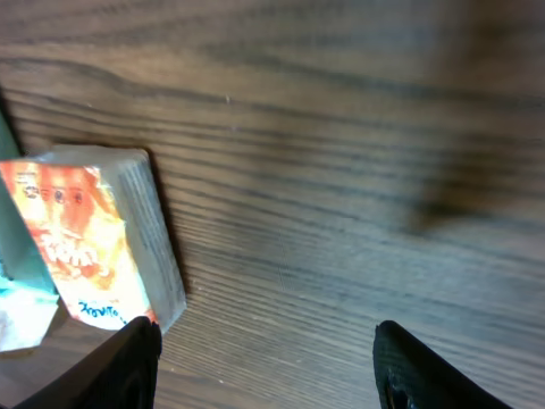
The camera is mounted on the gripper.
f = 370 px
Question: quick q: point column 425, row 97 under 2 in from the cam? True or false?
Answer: false

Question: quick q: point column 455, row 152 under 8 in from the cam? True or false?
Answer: true

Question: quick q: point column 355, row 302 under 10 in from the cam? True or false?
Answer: true

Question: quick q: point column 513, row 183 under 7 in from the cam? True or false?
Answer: true

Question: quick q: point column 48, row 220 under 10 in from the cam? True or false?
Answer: true

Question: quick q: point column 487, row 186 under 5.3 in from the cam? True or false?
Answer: true

